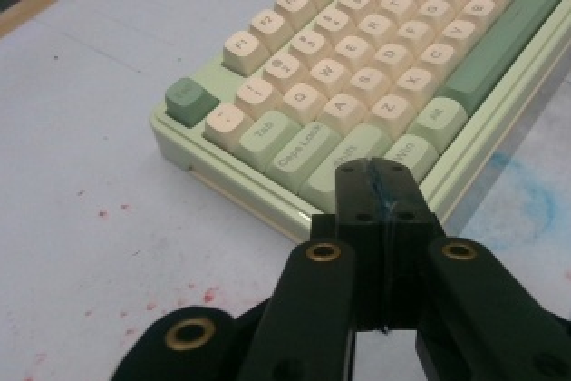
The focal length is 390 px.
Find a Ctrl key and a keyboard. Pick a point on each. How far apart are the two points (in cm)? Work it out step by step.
Ctrl key: pixel (191, 102), depth ≈ 17.6 cm
Keyboard: pixel (343, 80), depth ≈ 17.9 cm
Difference in the image plane ≈ 6.9 cm
Depth difference = 17.9 - 17.6 = 0.3 cm
Total distance = sqrt(difference in the image plane^2 + depth difference^2) = sqrt(6.9^2 + 0.3^2) = 6.9 cm
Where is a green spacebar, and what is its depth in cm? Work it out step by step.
Pixel: (479, 71)
Edges: (484, 36), (514, 60)
Size in pixels = sqrt((514 - 484)^2 + (60 - 36)^2) = 38 px
Actual size ≈ 1.7 cm
Distance = focal length * actual size / size in pixels = 390 * 1.7 / 38 = 17.4 cm
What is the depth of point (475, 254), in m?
0.077
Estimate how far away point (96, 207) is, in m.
0.203
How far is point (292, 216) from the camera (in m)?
0.153
